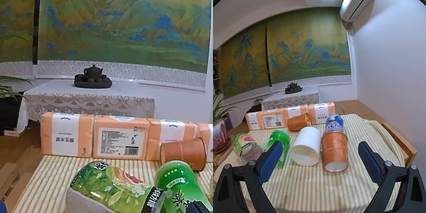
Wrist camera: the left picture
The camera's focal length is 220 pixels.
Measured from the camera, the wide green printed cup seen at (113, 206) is 0.207 m away.
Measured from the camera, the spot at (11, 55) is 1.742 m away.
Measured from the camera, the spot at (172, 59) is 1.777 m away.
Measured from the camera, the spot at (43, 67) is 1.791 m away.
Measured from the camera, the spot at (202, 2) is 1.637 m away.
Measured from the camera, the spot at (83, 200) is 0.220 m away.
